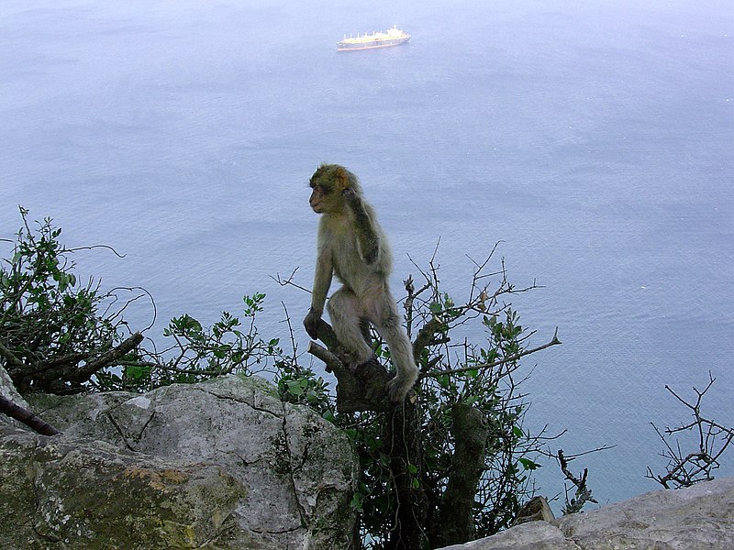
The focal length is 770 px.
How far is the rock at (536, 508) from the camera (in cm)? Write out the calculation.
Edges: (512, 522), (555, 518)
True size ≈ 16.8 cm
Apparent size = √((555 - 512)² + (522 - 518)²) = 43 px
Distance from the camera = focal length · true size / apparent size = 770 · 16.8 / 43 = 300.8 cm
